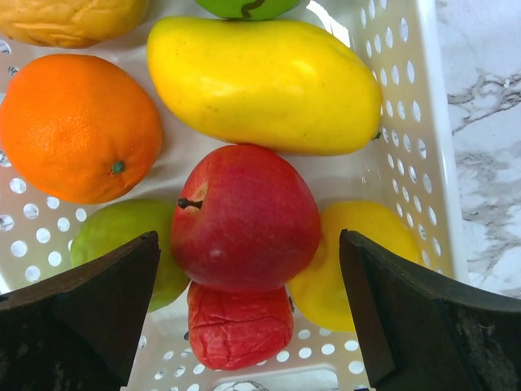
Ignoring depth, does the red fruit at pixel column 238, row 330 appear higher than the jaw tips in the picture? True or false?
False.
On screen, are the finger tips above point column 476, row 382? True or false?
True.
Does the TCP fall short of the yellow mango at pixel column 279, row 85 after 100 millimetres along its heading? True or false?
False.
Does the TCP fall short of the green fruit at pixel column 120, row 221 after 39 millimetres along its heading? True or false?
False.
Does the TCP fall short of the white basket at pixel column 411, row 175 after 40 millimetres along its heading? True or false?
False.
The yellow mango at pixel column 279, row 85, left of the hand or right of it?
right
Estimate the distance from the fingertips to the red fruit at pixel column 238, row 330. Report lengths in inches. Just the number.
2.5
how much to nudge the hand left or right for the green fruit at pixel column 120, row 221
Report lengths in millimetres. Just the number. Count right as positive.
-73
